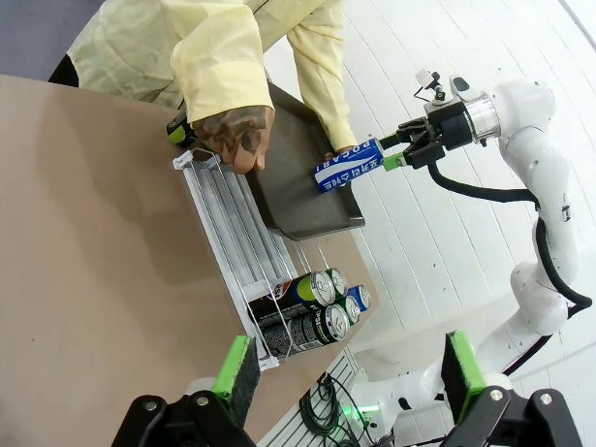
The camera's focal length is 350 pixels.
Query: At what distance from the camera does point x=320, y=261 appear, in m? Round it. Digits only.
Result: 0.88
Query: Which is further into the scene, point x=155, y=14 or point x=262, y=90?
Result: point x=155, y=14
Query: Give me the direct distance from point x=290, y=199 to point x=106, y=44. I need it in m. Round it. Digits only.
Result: 0.45
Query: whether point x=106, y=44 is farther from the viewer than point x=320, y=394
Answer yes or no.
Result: No
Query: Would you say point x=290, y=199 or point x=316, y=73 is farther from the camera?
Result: point x=316, y=73
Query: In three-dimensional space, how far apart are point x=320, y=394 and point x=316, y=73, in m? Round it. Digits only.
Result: 0.79
